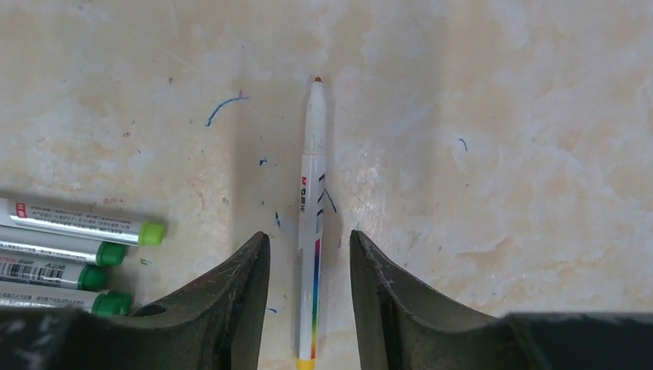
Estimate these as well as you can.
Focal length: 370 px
Distance of the spot at column 235, row 239 from the lens? Say it as you would aloud. -> six inches
Can you tell how far the uncapped pen at column 311, row 228 is from the camera? Say it as you would aloud. -> six inches
What is the depth value of the spot at column 285, row 203? Say it as you would aloud. -> six inches
Camera distance of the spot at column 455, row 3? Say it as you would aloud. -> six inches
